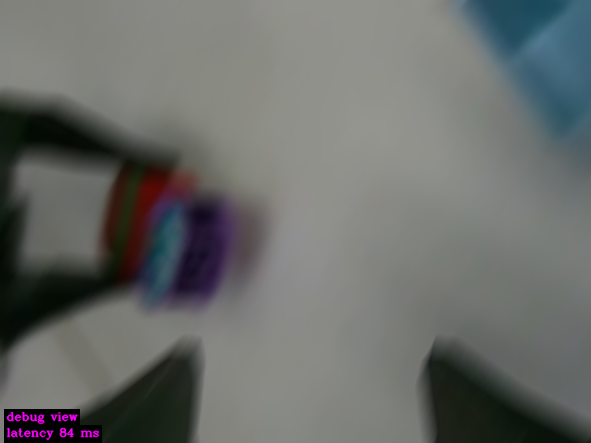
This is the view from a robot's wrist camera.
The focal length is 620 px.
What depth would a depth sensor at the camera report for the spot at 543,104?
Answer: 208 millimetres
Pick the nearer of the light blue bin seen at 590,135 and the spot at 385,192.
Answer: the light blue bin seen at 590,135
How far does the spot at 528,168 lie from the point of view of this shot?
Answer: 273 millimetres
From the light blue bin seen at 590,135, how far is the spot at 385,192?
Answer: 130 millimetres
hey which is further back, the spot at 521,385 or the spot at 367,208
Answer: the spot at 367,208
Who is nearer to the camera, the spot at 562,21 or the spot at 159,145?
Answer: the spot at 562,21
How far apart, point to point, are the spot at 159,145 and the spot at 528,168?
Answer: 266 millimetres
